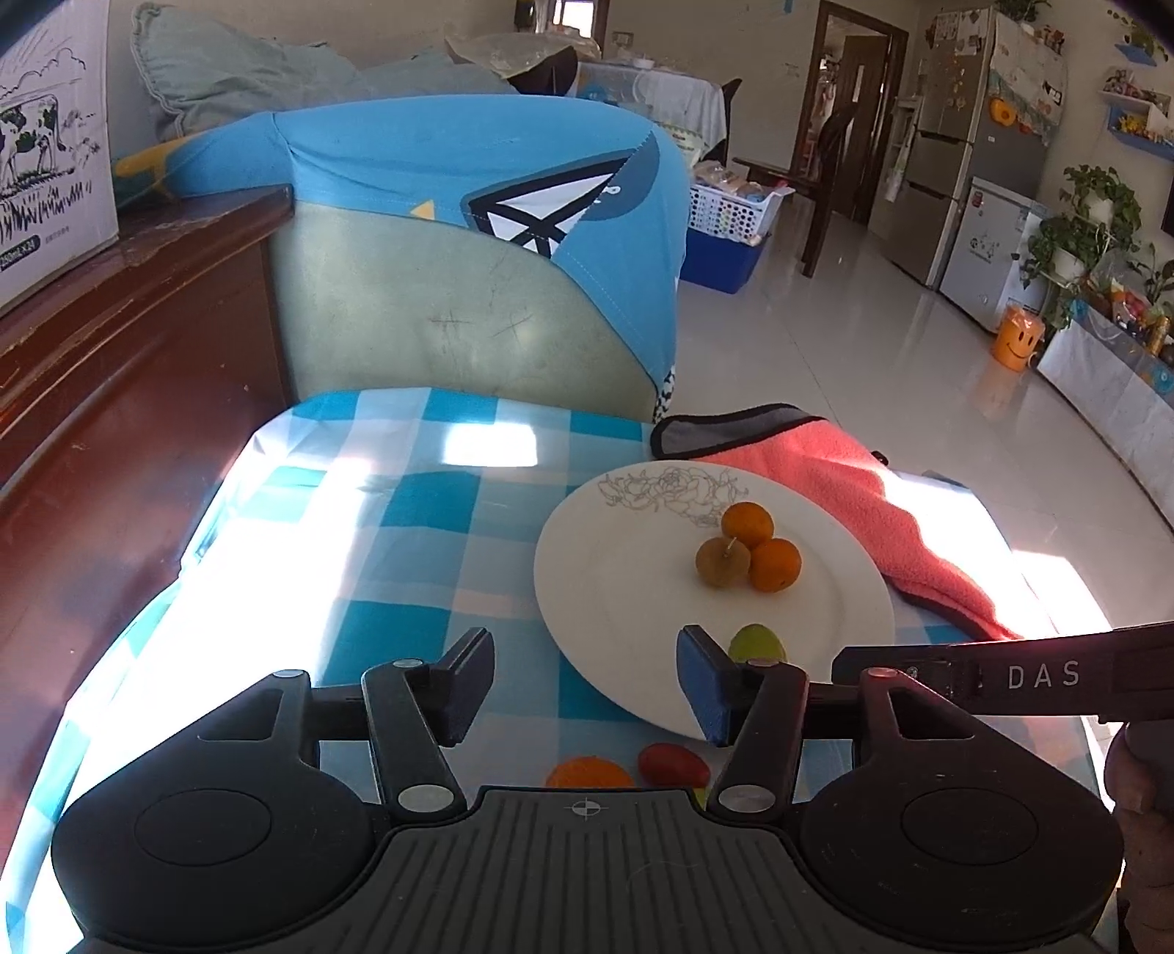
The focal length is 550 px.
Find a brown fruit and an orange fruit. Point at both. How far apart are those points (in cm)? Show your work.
Brown fruit: pixel (723, 561), depth ≈ 28.6 cm
Orange fruit: pixel (776, 561), depth ≈ 28.4 cm
Offset across the image ≈ 3.0 cm
Depth offset = 28.6 - 28.4 = 0.2 cm
Total distance = sqrt(offset across the image^2 + depth offset^2) = sqrt(3.0^2 + 0.2^2) = 3.0 cm
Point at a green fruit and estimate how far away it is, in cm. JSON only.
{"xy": [756, 641], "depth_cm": 23.9}
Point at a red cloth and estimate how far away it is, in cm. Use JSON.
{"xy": [813, 459], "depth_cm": 37.0}
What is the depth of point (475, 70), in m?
1.253
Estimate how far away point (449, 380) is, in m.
0.418
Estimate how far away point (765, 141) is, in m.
3.566
